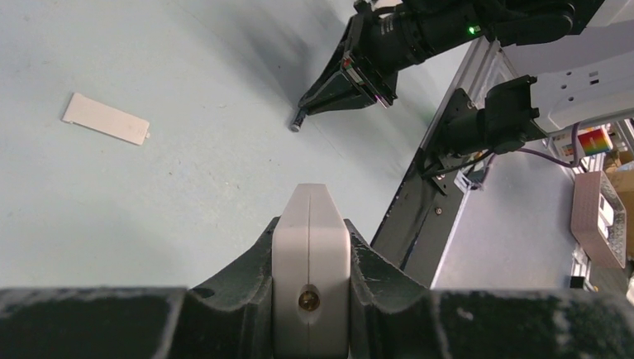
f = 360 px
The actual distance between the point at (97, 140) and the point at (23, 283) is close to 5 in.
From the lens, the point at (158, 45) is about 14 in away.
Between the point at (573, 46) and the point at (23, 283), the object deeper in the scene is the point at (573, 46).
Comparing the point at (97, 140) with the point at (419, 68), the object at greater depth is the point at (419, 68).
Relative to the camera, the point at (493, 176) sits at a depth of 25 in.
